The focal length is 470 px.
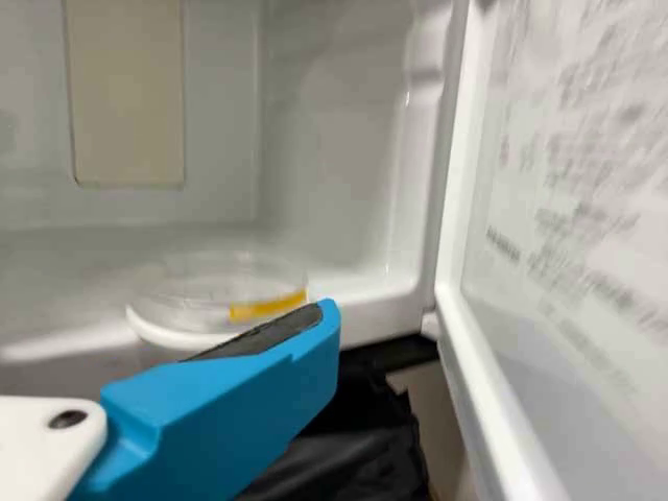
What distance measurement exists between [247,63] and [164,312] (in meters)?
0.344

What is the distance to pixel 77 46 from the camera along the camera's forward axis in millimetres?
407

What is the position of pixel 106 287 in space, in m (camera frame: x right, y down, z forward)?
(-0.134, 0.022, 0.279)

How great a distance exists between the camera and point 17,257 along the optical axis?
0.331 m

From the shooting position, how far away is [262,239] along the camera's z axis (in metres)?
0.465

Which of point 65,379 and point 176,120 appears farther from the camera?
point 176,120

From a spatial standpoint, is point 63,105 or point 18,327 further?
point 63,105

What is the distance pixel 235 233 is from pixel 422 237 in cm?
22.1

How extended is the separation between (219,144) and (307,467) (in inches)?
13.53

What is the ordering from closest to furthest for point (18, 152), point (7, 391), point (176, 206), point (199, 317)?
point (7, 391) < point (199, 317) < point (18, 152) < point (176, 206)

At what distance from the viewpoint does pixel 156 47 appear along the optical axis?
17.35 inches

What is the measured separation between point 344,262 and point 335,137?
0.351 ft

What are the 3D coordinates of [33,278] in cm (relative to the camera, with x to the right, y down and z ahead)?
(-18.2, 1.7, 28.7)

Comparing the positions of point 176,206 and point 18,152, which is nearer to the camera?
point 18,152

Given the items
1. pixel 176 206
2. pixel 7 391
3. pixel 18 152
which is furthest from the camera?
pixel 176 206

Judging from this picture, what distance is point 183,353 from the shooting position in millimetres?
231

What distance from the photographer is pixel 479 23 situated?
0.255 metres

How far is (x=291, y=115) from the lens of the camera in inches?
17.90

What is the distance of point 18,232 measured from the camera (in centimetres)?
40.6

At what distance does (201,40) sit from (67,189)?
19.1cm

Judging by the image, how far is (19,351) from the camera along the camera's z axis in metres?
0.200

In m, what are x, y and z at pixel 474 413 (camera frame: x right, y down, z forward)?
(0.051, 0.060, 0.172)

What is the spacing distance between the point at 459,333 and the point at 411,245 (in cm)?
10.9
